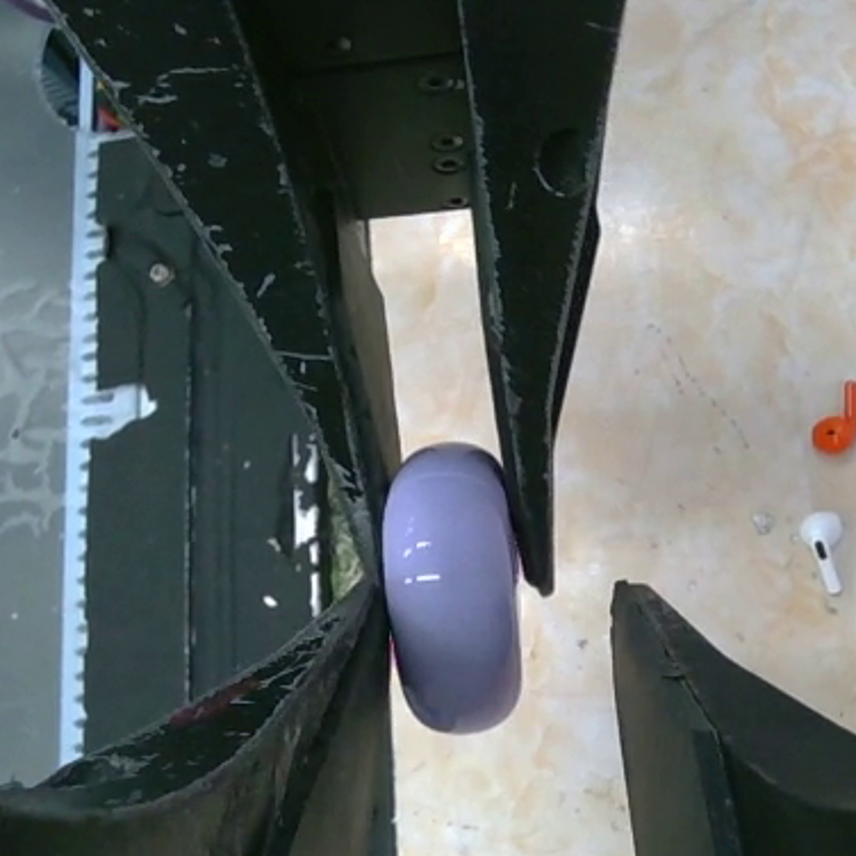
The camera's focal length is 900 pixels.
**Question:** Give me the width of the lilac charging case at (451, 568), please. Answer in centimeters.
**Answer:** Just about 2.0 cm.

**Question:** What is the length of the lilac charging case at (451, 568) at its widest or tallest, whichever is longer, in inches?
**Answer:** Estimated 1.8 in.

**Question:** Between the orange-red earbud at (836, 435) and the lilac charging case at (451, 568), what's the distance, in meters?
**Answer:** Just about 0.261 m.

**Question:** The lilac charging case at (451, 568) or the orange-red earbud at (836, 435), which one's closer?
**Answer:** The lilac charging case is the nearer one.

